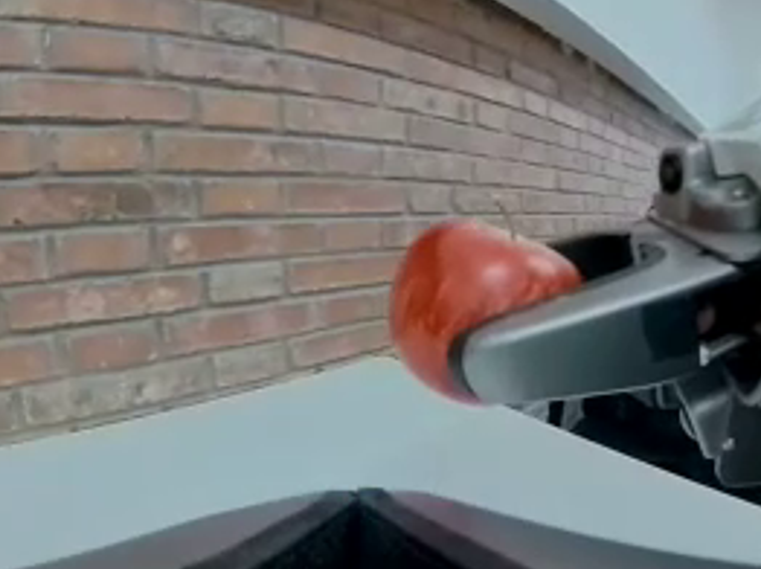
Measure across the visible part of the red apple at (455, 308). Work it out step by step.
Real span ≈ 6.3 cm
Endpoints: (406, 363), (519, 238)
Apparent span = √((519 - 406)² + (363 - 238)²) = 169 px
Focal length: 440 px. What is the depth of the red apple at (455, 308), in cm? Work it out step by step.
Depth = focal length · real span / apparent span = 440 · 6.3 / 169 = 16.4 cm
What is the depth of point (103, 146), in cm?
45.7
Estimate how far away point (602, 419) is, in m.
1.193
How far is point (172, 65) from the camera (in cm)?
48.5
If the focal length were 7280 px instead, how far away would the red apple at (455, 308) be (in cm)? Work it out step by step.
Depth = focal length · real span / apparent span = 7280 · 6.3 / 169 = 271.4 cm
